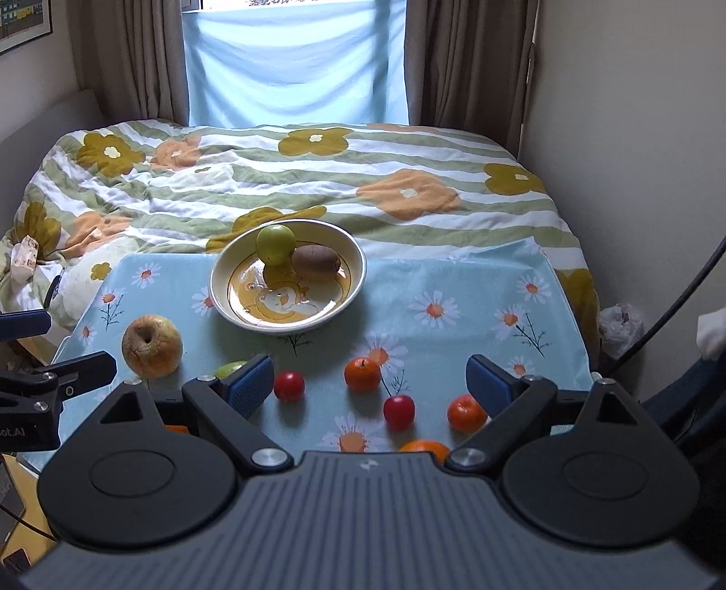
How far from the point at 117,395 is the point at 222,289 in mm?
359

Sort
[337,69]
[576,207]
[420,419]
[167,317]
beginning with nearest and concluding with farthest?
[420,419], [167,317], [576,207], [337,69]

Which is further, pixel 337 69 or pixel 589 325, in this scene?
pixel 337 69

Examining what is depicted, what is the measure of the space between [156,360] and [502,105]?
5.313 ft

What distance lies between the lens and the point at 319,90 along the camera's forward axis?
58.24 inches

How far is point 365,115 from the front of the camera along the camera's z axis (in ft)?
5.189

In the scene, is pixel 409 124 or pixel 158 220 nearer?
pixel 158 220

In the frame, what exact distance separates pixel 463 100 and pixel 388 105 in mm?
388

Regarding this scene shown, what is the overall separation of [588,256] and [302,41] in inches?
60.05

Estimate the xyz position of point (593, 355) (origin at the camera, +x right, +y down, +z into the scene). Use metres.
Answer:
(0.557, 0.189, 0.681)

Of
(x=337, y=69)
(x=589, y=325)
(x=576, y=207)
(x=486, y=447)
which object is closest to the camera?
(x=486, y=447)

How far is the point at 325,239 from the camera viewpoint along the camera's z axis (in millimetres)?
482

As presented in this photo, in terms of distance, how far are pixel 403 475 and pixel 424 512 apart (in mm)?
10

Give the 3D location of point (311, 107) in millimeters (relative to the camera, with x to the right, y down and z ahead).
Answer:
(-277, -858, 1527)

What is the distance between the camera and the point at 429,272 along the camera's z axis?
466mm

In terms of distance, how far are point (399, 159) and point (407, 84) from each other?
57.0 cm

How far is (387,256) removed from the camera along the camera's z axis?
765 mm

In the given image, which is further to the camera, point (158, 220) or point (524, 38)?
point (524, 38)

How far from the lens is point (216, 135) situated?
1.185m

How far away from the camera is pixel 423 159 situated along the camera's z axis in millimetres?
1116

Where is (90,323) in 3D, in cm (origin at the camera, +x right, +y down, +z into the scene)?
(-40.2, 6.5, 36.7)

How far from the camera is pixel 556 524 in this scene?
1.38 inches

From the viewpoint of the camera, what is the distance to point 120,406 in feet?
0.223
